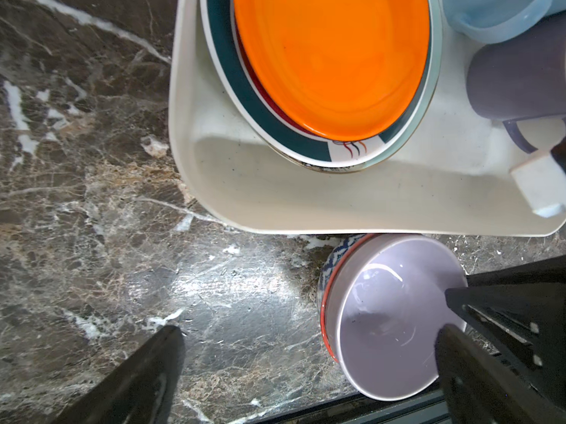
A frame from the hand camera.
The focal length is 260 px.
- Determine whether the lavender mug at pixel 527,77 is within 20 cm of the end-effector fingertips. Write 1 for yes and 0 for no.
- 0
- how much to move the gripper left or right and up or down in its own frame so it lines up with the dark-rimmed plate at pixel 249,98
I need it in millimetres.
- Shift 35 mm to the left and 66 mm up.
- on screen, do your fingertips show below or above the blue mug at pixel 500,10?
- In the frame, the fingertips are below the blue mug at pixel 500,10.
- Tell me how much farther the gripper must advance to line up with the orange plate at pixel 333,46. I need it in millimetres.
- Around 145 mm to go.
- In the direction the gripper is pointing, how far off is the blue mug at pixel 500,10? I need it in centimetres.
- I'd say 18.7 cm.
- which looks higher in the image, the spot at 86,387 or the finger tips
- In the image, the finger tips appear higher than the spot at 86,387.
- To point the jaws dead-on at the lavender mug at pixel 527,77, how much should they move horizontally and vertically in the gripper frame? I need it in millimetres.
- In the gripper's frame, pointing the fingers straight at the lavender mug at pixel 527,77 calls for a shift of 193 mm to the right and 74 mm up.
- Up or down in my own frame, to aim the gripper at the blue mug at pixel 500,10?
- In the gripper's frame, the vertical direction toward the blue mug at pixel 500,10 is up.
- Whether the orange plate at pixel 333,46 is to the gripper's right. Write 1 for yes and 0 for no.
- 1
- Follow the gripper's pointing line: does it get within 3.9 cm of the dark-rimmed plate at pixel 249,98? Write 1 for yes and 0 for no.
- 0
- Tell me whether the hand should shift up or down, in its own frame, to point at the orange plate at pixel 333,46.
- To aim directly at the orange plate at pixel 333,46, the end effector must shift, in its own frame, up.
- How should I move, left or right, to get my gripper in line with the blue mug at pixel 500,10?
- That's right.
